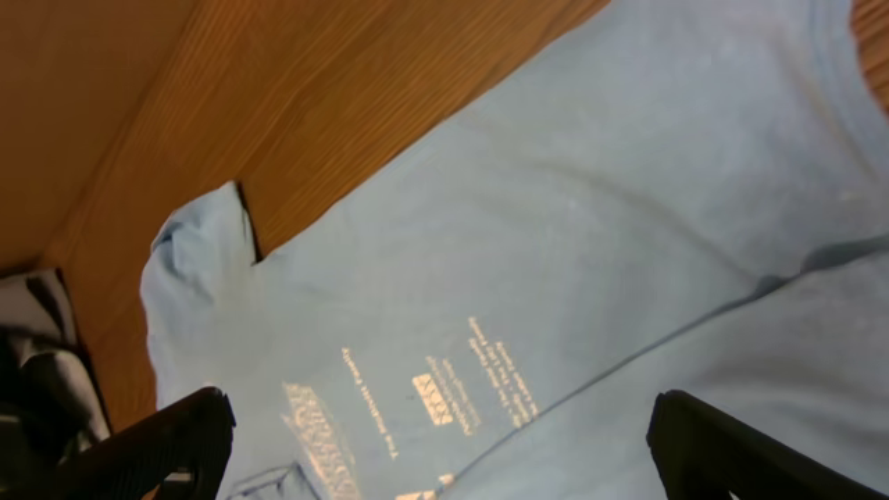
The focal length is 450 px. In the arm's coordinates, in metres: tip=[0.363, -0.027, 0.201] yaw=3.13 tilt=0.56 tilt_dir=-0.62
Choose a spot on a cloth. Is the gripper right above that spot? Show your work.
Cloth: at (584, 238)
Where the gripper would land: (594, 269)
Gap right in the image ≈ -0.007 m
Gap up in the image ≈ 0.019 m
Image right, in the arm's axes = (cos(yaw), sin(yaw)) = (cos(3.13), sin(3.13)) = (-1.000, 0.012)
Image up, in the arm's axes = (-sin(yaw), cos(yaw)) = (-0.012, -1.000)
Move = gap right * image right + gap up * image up = -0.007 * (-1.000, 0.012) + 0.019 * (-0.012, -1.000) = (0.007, -0.019) m
Target = tip + move = (0.363, -0.027) + (0.007, -0.019) = (0.370, -0.046) m
Distance to move = sqrt(0.007^2 + (-0.019)^2) = 0.02025 m
Lined up (within 0.02 m)? 0.02025 >= 0.02, so no
